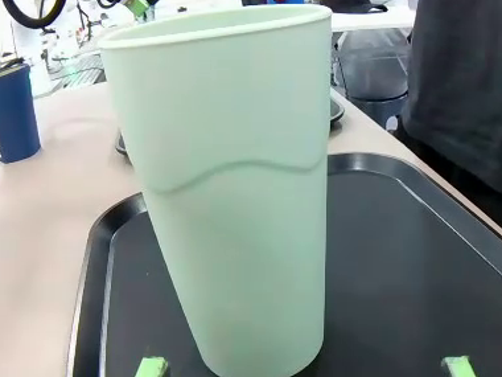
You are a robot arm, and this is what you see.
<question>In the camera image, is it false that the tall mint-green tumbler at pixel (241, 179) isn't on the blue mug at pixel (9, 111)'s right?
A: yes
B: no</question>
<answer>A</answer>
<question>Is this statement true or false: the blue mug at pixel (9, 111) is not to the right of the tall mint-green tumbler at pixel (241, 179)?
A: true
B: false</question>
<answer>A</answer>
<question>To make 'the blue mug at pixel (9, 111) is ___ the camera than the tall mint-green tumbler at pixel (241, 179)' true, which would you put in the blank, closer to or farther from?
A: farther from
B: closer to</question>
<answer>A</answer>
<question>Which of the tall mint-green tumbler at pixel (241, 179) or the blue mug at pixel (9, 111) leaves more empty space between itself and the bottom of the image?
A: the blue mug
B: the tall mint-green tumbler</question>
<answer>A</answer>
